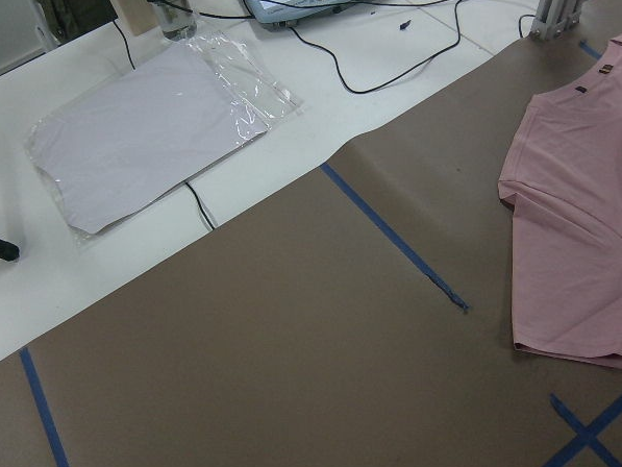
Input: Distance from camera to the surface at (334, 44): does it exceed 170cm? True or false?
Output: False
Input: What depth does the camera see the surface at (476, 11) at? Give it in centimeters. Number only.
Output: 90.2
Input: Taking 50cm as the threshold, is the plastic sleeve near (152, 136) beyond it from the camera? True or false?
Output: True
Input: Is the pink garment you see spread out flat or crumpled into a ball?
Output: It is spread out mostly flat.
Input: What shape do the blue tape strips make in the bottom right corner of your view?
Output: They cross each other to make an X shape.
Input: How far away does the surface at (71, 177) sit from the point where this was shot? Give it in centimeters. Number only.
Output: 79.0
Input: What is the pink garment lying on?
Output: The pink garment is lying on a brown surface.
